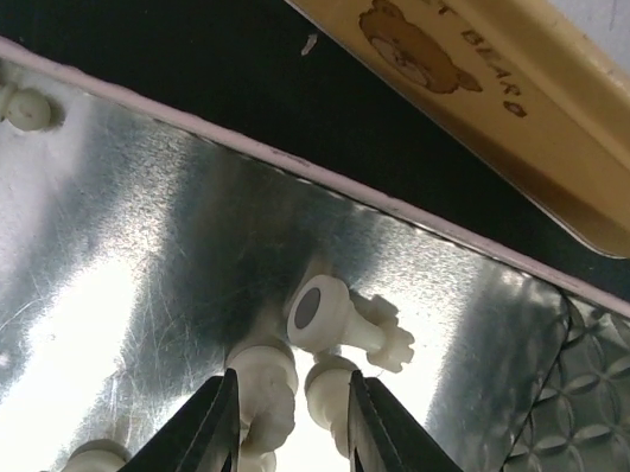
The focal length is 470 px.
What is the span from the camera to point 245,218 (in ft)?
0.361

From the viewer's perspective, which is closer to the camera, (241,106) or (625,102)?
(625,102)

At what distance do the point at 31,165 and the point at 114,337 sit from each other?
0.044m

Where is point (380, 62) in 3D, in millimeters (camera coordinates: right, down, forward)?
(15, -39, 106)

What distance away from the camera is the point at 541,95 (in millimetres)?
76

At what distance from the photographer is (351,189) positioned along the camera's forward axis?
109mm

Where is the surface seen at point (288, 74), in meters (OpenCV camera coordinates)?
(-0.006, -0.038, 0.109)

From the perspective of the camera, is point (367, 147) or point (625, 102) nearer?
point (625, 102)

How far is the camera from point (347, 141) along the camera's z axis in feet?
0.373

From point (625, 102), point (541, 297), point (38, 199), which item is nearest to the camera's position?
point (625, 102)

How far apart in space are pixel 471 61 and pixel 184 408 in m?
0.076

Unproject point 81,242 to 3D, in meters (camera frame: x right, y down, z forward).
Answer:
(-0.054, 0.002, 0.104)

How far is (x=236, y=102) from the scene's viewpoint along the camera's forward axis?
108mm

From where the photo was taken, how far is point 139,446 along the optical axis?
0.373 ft

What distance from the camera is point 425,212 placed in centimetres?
11.3

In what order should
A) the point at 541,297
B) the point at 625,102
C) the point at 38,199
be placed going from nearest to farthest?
the point at 625,102, the point at 38,199, the point at 541,297

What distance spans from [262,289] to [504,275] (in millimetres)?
63

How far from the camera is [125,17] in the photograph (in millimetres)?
102

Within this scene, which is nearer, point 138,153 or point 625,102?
point 625,102

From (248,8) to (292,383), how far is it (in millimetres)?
87

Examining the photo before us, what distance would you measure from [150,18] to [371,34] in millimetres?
50

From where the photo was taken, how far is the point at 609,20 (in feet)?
0.390

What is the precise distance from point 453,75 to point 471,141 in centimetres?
2.7
